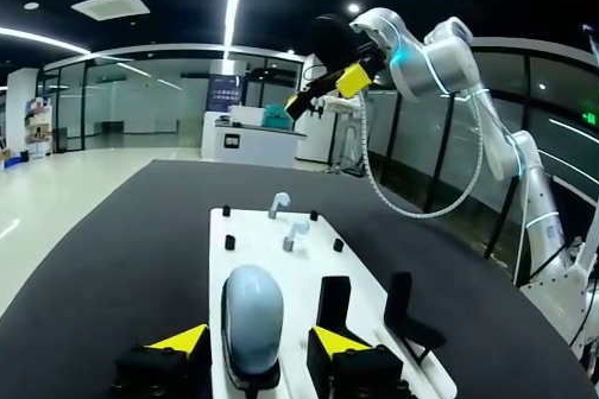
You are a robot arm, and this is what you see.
[request] I'm curious how wide the pale blue case @ (x=251, y=322) is. Give it in centimetres.
[reply] 2.4 centimetres
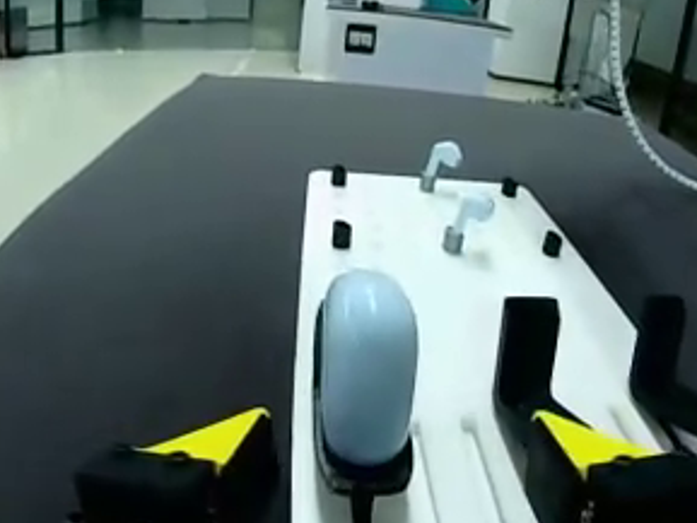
[request] I'm curious how wide the case @ (x=365, y=369) is. Give it in centimetres.
[reply] 2.4 centimetres
